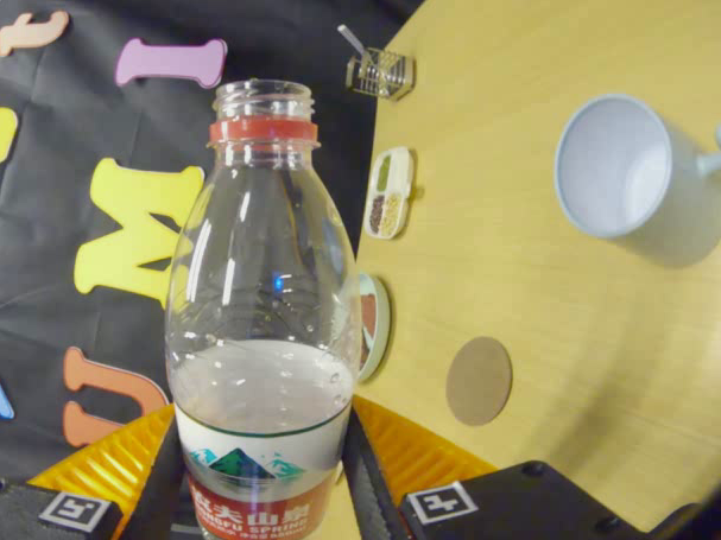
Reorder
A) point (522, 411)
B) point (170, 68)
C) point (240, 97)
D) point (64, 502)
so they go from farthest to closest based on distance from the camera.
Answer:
point (170, 68), point (522, 411), point (240, 97), point (64, 502)

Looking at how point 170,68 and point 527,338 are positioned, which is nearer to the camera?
point 527,338

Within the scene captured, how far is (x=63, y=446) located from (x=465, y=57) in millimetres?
1248

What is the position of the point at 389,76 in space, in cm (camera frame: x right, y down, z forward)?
(6.9, -37.5, 59.6)

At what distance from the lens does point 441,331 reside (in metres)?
0.45

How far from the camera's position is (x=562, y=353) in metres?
0.25

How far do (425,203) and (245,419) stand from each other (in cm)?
49.3

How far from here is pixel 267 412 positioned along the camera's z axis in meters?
0.10

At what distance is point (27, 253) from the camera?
2.231 feet

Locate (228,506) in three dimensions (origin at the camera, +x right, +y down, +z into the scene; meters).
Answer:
(-0.037, 0.093, 0.103)

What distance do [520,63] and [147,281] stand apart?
2.654ft

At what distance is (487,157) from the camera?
388mm

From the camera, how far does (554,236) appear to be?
28.1 cm

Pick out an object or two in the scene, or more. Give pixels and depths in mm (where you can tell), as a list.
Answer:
- pale wooden table [590,23]
- round brown coaster [479,381]: 350 mm

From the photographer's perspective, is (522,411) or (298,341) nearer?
(298,341)

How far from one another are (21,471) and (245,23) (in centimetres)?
158.0

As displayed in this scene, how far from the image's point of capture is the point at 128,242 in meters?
0.74

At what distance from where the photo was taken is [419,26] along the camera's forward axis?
564mm
